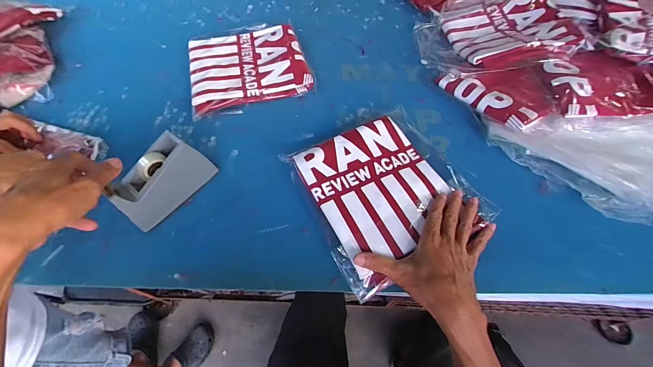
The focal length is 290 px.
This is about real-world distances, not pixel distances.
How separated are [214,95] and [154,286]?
34.9 cm

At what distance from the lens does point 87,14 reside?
736mm

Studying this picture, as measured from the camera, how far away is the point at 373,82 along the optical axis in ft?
2.01

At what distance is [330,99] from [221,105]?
0.21 m

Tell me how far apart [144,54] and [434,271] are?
2.401 ft

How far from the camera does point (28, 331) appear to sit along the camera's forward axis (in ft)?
1.52

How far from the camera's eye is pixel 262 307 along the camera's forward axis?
3.963ft

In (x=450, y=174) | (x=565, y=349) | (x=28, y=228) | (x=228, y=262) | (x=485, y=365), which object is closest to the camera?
(x=28, y=228)

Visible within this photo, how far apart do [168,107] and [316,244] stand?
40.7 centimetres

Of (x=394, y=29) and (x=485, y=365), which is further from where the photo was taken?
(x=394, y=29)

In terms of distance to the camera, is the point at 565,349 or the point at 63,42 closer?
the point at 63,42

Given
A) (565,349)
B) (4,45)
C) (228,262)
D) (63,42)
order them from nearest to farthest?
1. (228,262)
2. (4,45)
3. (63,42)
4. (565,349)

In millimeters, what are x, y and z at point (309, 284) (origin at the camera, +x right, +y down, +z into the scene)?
(-25, 142, 414)

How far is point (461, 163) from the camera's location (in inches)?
19.59

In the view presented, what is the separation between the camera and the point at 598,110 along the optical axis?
54.9 centimetres

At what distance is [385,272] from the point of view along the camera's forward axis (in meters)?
0.39

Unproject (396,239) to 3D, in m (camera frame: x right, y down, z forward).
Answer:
(0.098, 0.079, 0.415)

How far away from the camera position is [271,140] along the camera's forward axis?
1.755 feet

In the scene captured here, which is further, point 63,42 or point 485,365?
point 63,42

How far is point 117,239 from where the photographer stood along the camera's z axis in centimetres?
43.7

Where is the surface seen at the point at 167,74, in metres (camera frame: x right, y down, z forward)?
(-0.339, -0.232, 0.628)

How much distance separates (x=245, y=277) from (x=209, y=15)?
0.67 meters

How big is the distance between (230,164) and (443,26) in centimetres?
57.4
